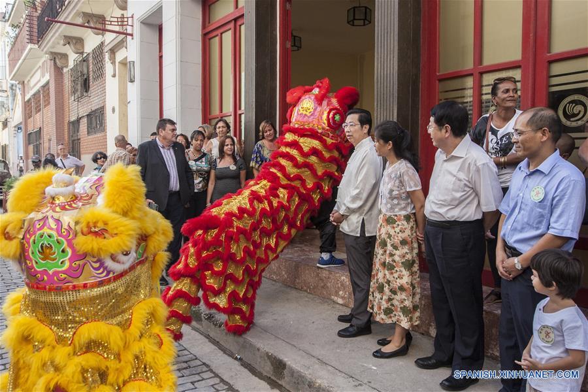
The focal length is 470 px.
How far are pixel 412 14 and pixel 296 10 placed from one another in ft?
18.6

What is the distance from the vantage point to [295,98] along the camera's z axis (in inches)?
175

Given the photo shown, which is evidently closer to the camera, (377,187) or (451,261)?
(451,261)

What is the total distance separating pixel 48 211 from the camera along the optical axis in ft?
6.27

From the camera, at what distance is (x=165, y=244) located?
7.13ft

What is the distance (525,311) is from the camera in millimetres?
2348

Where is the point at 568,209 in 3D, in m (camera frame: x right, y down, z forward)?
(1.29, 0.06, 2.20)

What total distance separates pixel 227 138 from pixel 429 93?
2.48m

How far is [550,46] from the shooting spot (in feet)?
11.4

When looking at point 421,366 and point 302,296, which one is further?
point 302,296

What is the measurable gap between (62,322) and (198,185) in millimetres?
3968

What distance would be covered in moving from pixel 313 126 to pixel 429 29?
1416mm

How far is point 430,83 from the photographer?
432 centimetres

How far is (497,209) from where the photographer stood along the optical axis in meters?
2.67

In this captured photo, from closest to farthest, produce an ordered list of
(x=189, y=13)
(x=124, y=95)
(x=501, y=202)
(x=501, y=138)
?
(x=501, y=202)
(x=501, y=138)
(x=189, y=13)
(x=124, y=95)

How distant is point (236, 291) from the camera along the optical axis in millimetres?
3686

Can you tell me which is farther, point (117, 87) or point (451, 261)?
point (117, 87)

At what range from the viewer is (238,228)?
3.60 meters

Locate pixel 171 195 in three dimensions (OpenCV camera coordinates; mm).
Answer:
(-1381, -4, 5285)

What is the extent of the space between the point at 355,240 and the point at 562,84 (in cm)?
188

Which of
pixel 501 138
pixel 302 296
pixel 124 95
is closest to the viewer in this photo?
pixel 501 138

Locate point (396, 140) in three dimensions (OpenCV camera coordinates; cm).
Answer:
(70, -38, 319)

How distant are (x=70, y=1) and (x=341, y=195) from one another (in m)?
11.8
